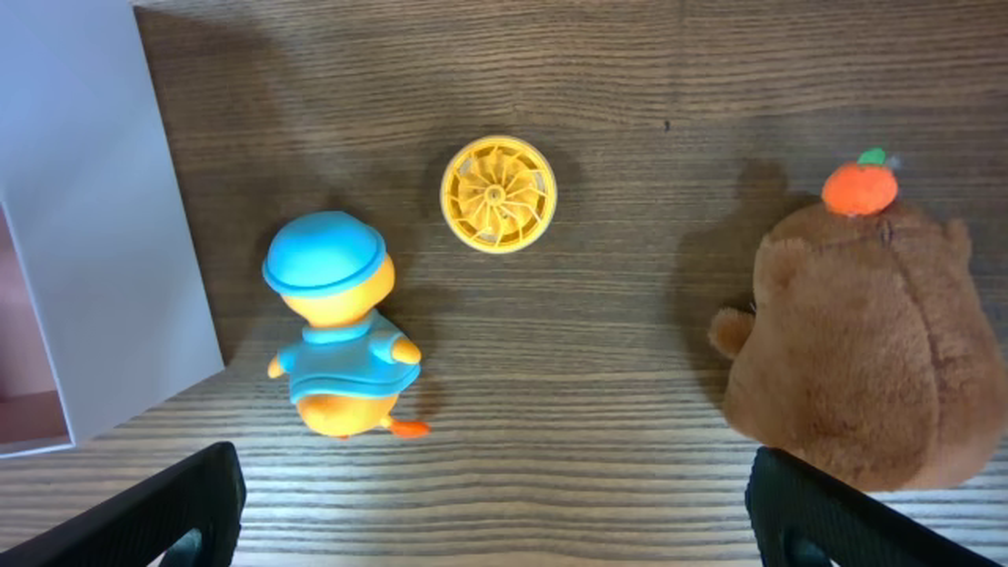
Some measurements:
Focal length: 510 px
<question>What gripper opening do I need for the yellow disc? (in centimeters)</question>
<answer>5.0</answer>
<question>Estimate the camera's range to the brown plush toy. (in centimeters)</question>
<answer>17.2</answer>
